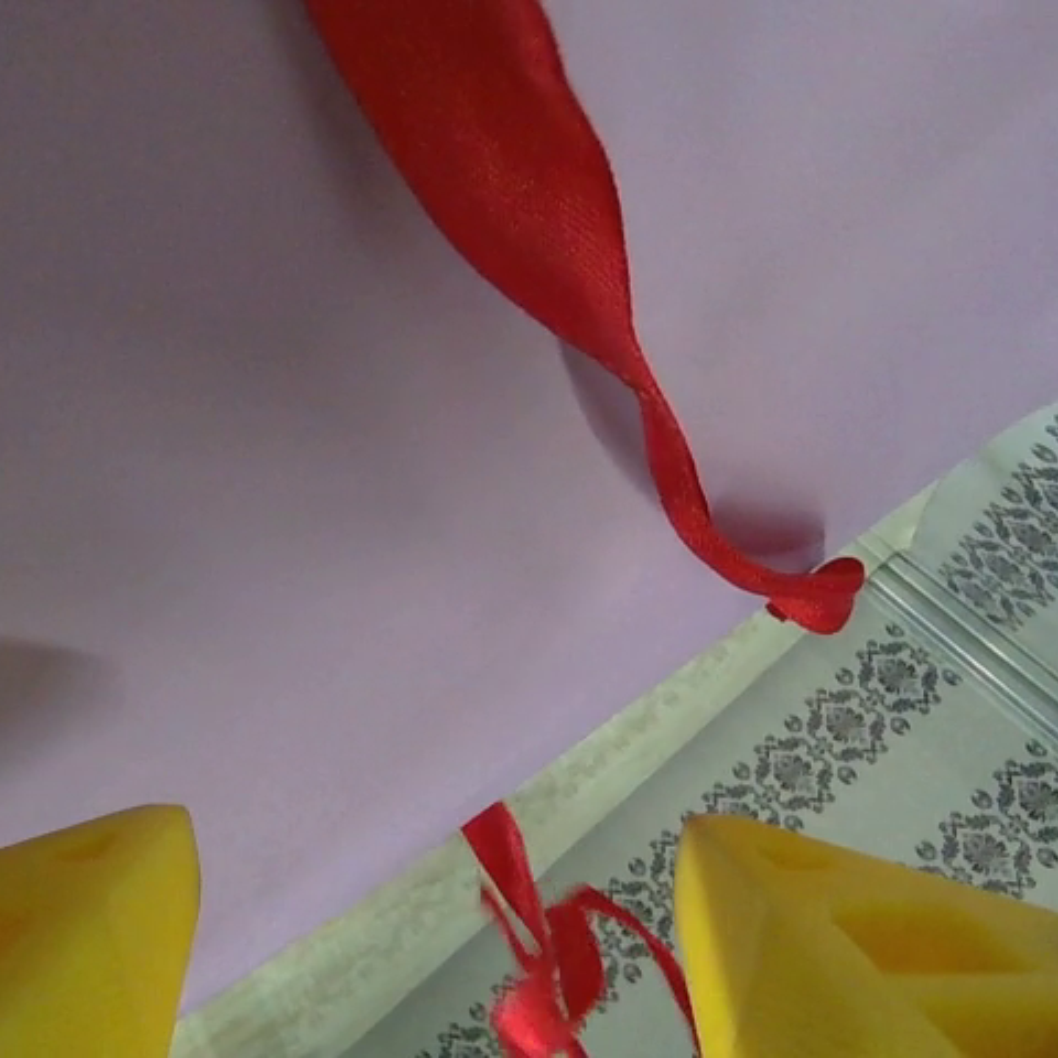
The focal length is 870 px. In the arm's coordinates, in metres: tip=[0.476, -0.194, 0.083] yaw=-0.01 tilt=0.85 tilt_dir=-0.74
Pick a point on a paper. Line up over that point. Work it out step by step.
Paper: pixel (137, 441)
Spot straight below the gripper: (211, 572)
Offset right in the image: about 0.000 m
Offset up in the image: about 0.020 m
Image right, in the arm's axes = (cos(yaw), sin(yaw)) = (cos(-0.01), sin(-0.01)) = (1.000, -0.010)
Image up, in the arm's axes = (-sin(yaw), cos(yaw)) = (0.010, 1.000)
Move = offset right * image right + offset up * image up = 0.000 * (1.000, -0.010) + 0.020 * (0.010, 1.000) = (0.000, 0.020) m
New position = tip + move = (0.476, -0.194) + (0.000, 0.020) = (0.476, -0.174) m
Distance to move = sqrt(0.000^2 + 0.020^2) = 0.02000 m
Already lined up (within 0.02 m)? 0.02000 >= 0.02, so no
